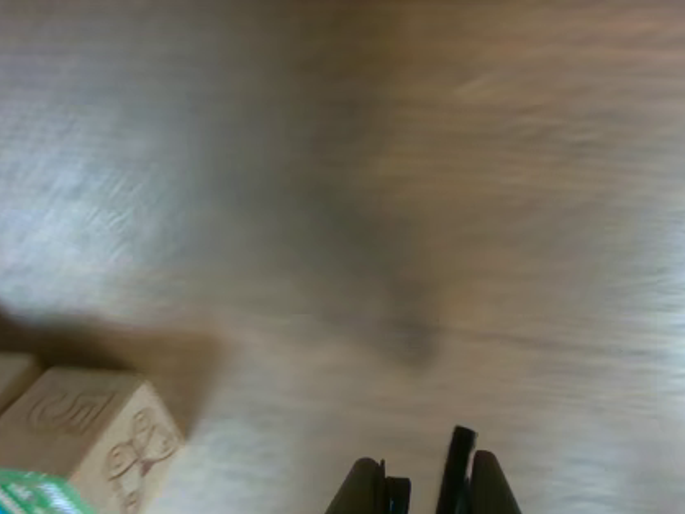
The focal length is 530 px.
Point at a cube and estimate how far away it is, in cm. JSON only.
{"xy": [69, 460], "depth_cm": 11.6}
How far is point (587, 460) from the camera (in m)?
0.12
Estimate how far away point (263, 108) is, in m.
0.08
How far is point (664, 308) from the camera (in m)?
0.09
